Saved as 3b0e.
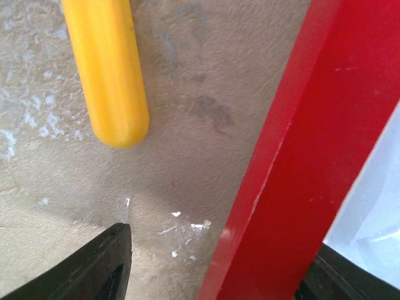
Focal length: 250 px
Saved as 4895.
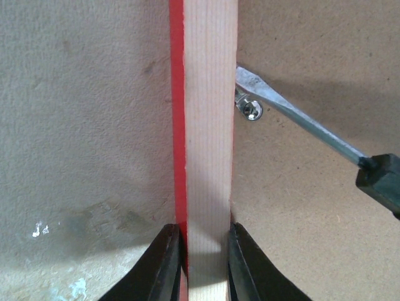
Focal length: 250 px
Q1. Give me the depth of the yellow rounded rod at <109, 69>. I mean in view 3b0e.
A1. 6.9 cm.

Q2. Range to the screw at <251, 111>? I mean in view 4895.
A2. 8.7 cm.

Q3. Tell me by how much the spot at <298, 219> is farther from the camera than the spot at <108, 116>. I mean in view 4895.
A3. 2.5 cm.

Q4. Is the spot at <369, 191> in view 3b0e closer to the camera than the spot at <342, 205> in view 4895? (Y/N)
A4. Y.

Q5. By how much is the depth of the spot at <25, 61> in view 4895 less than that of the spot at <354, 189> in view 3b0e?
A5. 2.2 cm.

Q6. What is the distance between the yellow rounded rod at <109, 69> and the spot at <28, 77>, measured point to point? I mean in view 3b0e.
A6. 4.1 cm.

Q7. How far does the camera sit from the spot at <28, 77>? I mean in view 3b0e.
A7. 8.7 cm.

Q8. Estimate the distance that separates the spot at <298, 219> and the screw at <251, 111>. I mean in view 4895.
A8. 5.4 cm.

